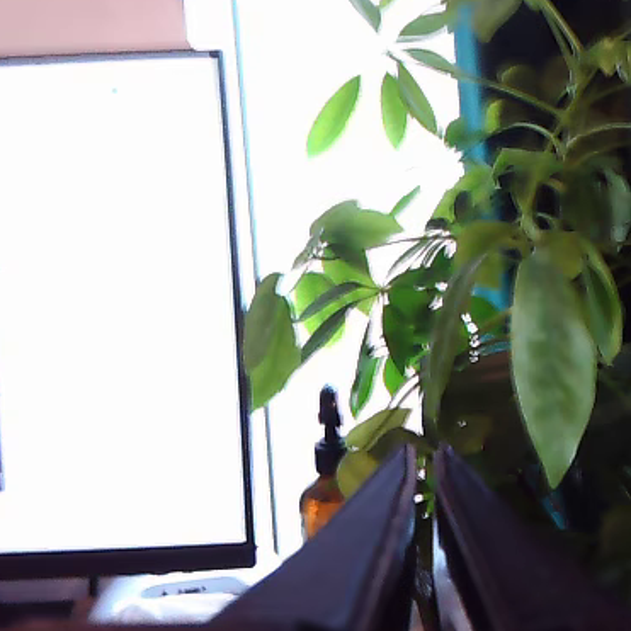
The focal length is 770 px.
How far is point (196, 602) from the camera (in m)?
0.55
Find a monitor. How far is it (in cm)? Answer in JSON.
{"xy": [53, 412], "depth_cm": 49.1}
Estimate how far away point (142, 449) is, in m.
0.49
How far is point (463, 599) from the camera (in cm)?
9.6
